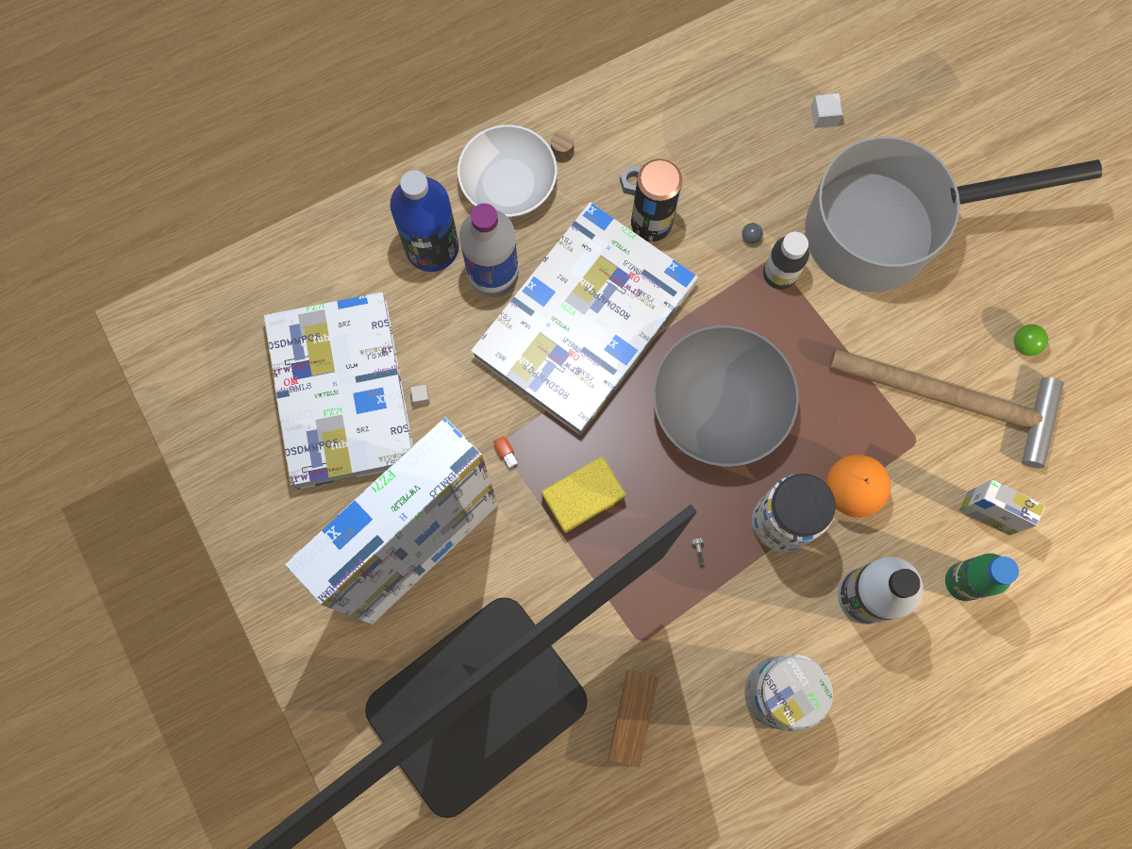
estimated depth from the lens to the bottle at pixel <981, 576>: 1.27 m
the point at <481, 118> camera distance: 2.41 m
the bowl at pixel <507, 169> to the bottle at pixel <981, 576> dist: 0.77 m
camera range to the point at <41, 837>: 2.07 m
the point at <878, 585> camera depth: 1.23 m
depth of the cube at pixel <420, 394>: 1.40 m
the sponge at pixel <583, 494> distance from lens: 1.36 m
